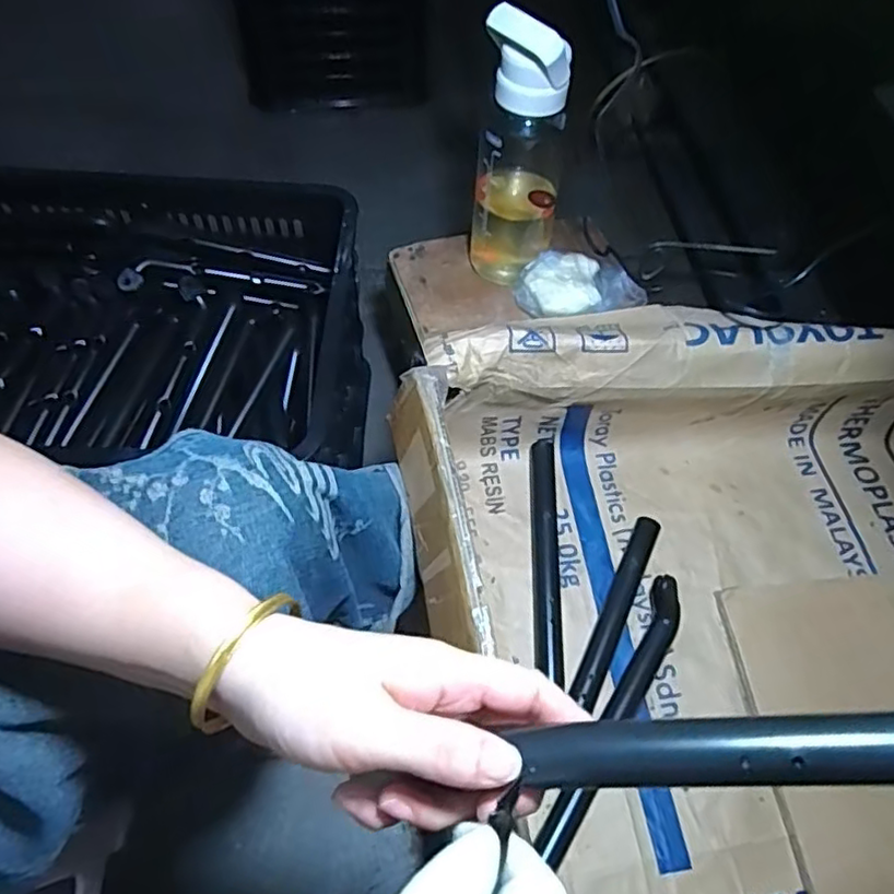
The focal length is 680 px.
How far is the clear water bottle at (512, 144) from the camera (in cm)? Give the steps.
Edges: (530, 14), (509, 286)
Physical size ≈ 27.9 cm
Apparent size = √((530 - 509)² + (286 - 14)²) = 273 px
Distance = focal length × physical size / apparent size = 680 × 27.9 / 273 = 69.5 cm
